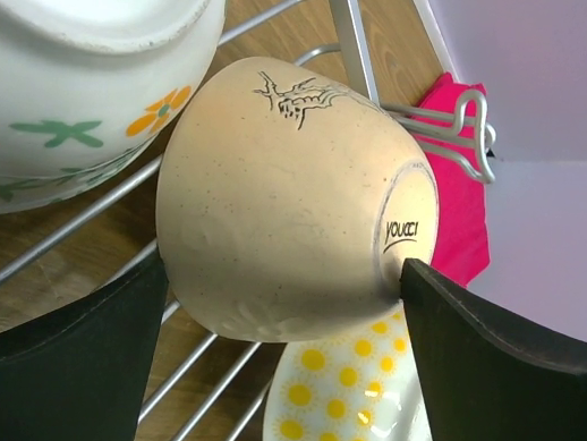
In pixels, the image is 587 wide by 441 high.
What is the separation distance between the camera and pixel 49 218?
0.16 m

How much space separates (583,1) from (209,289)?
37.1 centimetres

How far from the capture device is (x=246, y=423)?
263 mm

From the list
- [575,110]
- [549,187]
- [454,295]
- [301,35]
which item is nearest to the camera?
[454,295]

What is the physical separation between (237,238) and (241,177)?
0.02 meters

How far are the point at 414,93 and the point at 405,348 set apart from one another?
24.3 cm

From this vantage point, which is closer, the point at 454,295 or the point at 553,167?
the point at 454,295

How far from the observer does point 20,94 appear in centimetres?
7.2

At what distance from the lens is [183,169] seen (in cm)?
13.8

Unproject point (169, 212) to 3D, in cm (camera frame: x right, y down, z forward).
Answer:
(-3.9, -0.3, 14.0)

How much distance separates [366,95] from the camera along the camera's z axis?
19.3 cm

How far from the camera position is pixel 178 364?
219mm

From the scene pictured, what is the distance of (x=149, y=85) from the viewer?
0.289 ft

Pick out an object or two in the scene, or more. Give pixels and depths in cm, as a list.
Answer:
- cream bowl [274, 203]: 13.0 cm

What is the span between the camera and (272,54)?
0.793 feet

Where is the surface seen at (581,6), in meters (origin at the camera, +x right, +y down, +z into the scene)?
(0.228, -0.169, 0.339)

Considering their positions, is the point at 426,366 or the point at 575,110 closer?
the point at 426,366

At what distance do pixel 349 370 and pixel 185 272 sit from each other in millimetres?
93
